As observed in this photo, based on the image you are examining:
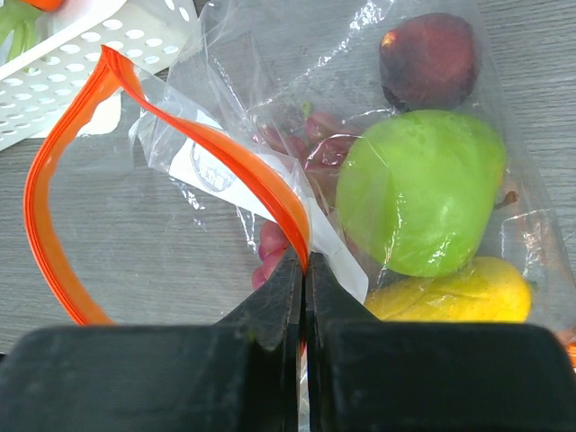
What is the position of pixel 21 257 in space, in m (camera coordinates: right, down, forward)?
(-0.225, 0.035, 0.341)

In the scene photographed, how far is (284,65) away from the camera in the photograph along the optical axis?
245mm

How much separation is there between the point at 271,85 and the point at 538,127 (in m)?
0.16

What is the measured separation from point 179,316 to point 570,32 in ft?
0.98

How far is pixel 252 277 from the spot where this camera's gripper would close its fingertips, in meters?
0.12

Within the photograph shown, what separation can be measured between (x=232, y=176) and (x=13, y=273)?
293 millimetres

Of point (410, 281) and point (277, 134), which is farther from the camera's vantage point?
point (277, 134)

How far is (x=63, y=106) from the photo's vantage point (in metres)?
0.28

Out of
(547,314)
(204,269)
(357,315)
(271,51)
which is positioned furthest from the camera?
(204,269)

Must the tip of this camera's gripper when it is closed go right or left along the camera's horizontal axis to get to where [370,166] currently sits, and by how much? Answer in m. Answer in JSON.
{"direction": "right", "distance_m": 0.030}

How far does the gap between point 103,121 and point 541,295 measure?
0.31 meters

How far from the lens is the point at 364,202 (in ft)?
0.55

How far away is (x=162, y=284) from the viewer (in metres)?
0.29

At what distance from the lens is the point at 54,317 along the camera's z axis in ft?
1.09

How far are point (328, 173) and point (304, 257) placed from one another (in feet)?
0.37

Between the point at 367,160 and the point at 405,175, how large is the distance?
0.02 m

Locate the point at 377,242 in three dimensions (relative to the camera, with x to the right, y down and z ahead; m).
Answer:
(0.039, 0.012, 0.168)

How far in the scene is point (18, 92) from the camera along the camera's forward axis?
0.24m

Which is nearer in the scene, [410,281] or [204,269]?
[410,281]

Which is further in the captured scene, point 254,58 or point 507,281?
point 254,58

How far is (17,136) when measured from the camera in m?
0.31

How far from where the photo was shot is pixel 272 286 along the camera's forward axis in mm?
106

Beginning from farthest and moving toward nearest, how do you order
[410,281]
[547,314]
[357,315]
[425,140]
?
[547,314] > [410,281] > [425,140] > [357,315]

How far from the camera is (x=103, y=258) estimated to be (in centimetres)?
31.0

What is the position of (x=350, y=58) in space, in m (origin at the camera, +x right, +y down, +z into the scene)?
(0.038, -0.094, 0.230)

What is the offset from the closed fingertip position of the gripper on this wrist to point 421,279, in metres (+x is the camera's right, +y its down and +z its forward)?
(0.055, 0.012, 0.025)

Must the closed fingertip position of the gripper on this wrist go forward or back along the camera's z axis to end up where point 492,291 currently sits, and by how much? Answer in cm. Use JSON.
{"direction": "forward", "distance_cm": 2.3}
